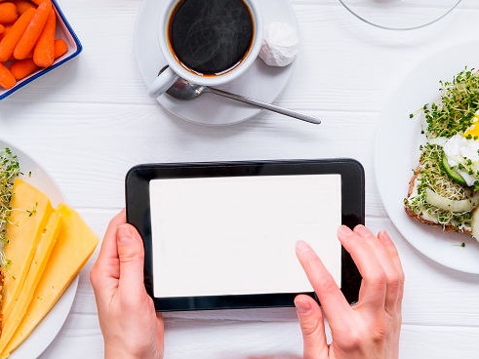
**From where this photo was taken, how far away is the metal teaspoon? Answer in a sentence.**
Its depth is about 753 mm.

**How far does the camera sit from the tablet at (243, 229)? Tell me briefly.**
Looks like 730 mm.

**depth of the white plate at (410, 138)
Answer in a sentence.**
Its depth is about 773 mm.

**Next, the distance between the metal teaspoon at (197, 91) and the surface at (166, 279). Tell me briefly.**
Looks like 167 mm.

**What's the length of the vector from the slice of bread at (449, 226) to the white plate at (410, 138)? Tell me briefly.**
Looks like 87 mm.

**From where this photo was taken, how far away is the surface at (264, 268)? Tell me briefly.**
Estimated at 731 mm.

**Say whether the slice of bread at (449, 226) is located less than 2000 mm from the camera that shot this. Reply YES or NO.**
YES

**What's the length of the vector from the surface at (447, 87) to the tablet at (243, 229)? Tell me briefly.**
About 225 mm.

